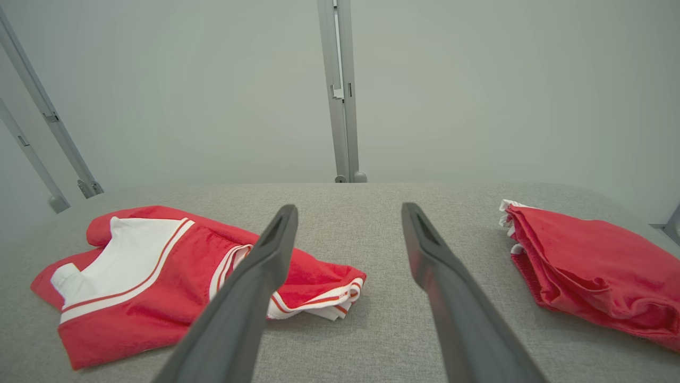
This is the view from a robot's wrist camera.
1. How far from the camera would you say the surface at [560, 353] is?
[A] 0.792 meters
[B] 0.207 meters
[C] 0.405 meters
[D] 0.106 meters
[B]
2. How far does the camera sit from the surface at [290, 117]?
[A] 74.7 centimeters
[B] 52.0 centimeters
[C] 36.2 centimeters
[A]
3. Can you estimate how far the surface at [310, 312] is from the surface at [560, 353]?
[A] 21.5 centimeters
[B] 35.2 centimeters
[A]
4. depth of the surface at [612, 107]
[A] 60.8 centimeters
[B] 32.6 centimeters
[A]
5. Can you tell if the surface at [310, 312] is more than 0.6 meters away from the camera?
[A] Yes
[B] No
[B]
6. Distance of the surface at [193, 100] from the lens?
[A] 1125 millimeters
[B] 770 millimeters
[B]
